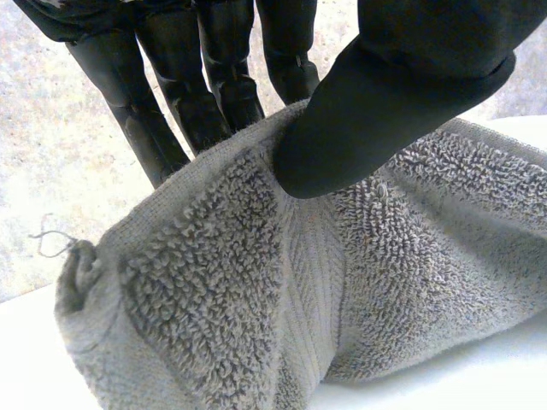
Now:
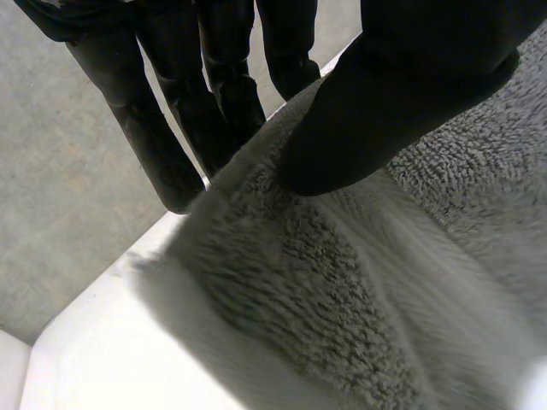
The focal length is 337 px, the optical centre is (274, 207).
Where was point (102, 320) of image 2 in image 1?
[44, 331]
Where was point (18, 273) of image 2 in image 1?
out of view
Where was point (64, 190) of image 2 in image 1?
[81, 178]
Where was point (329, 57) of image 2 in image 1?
hidden
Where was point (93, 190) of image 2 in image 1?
[109, 188]
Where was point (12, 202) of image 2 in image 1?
[26, 168]
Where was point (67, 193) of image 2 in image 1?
[82, 181]
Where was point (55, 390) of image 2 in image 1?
out of view
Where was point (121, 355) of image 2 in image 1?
[35, 389]
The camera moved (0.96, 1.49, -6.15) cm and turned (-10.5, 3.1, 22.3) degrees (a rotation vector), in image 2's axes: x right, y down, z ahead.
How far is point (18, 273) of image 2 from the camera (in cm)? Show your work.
Same point in image 1: out of view, so can't triangulate
Depth ≈ 57.1 cm
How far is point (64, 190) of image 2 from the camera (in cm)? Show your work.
Same point in image 1: (81, 178)
Lens distortion: small
Without the rotation = (81, 178) rotated by (10.5, -3.1, -22.3) degrees = (45, 198)
Disparity in x = 45 − 64 = -19 px
Pixels from centre = 45 − 274 = -229 px
Depth = (focal length × move right − pixels from centre × move ahead) / disparity = (337 × 0.96 − (-229) × (-6.15)) / (-19) = (323.52 − 1408.35) / (-19) = -1084.83 / (-19) = 57.1 cm
